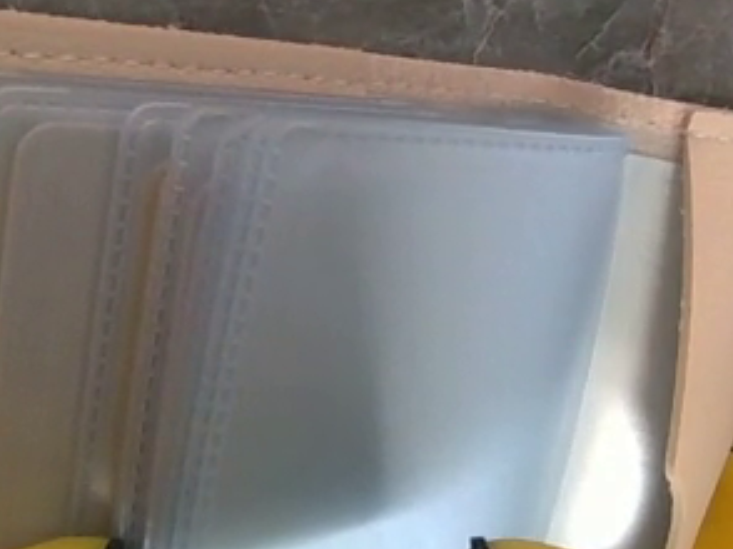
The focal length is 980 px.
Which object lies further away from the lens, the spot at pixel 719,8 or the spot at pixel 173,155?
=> spot at pixel 719,8
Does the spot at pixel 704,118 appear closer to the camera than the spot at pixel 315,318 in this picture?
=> no
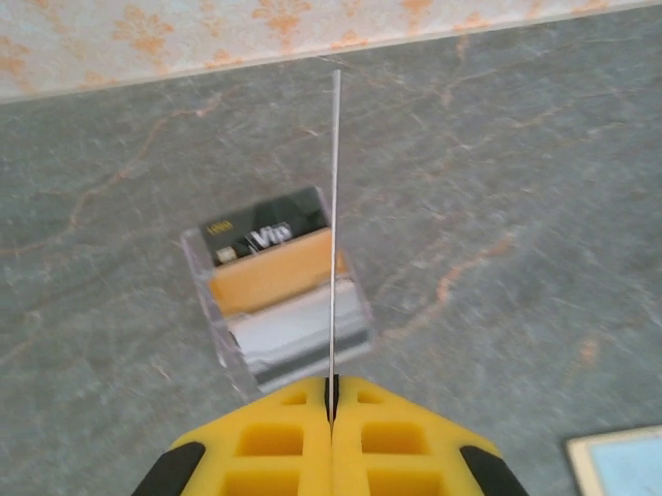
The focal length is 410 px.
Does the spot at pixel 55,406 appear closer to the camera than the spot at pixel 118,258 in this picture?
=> yes
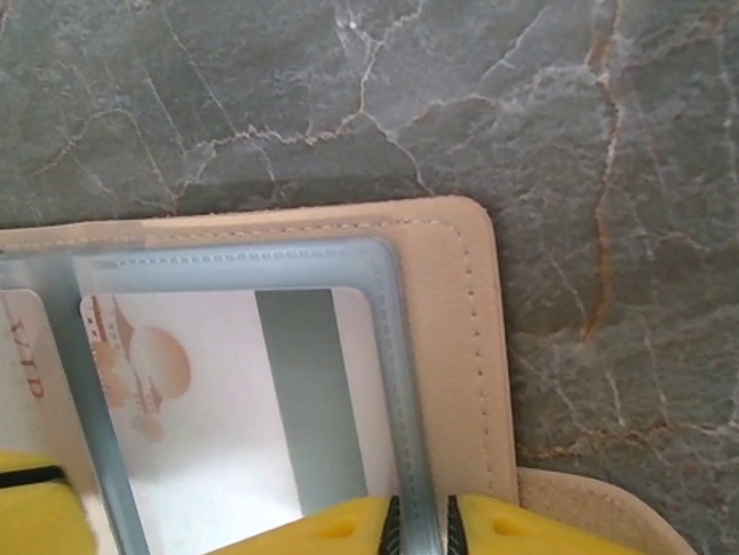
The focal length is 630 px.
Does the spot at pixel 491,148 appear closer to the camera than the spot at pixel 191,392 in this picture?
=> yes
